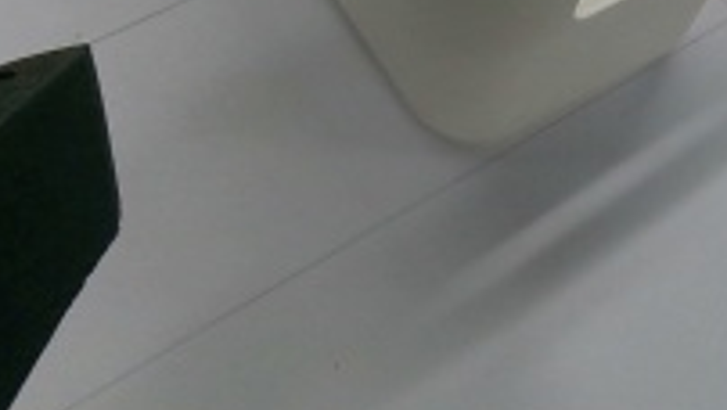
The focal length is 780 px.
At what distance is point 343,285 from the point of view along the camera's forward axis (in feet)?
0.642

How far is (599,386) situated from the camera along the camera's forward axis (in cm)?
18.3

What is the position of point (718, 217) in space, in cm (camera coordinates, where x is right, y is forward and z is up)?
(9.4, 19.9, -0.3)

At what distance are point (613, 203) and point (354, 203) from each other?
2.68 inches

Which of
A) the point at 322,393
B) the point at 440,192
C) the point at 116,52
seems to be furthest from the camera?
the point at 116,52

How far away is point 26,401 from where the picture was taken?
188mm

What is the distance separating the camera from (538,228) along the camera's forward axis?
7.87 inches

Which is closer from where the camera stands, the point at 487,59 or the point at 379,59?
the point at 487,59

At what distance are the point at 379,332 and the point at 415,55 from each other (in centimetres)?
6.7

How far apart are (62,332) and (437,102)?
10.5 cm

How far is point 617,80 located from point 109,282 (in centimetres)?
14.4

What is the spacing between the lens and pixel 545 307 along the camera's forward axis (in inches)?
7.52

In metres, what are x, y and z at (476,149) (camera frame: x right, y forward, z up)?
(0.031, 0.210, 0.015)

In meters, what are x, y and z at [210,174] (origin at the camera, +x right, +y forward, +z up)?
(-0.040, 0.210, 0.008)

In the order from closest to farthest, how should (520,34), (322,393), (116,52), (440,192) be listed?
(520,34), (322,393), (440,192), (116,52)

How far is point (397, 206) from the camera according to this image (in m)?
0.204

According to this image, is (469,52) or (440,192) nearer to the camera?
(469,52)

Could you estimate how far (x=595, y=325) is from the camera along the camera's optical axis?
0.189 meters

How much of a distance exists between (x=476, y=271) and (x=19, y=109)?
0.442ft

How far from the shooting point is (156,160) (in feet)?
0.697

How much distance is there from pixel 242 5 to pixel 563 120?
100mm

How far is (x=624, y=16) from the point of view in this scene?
0.575 feet
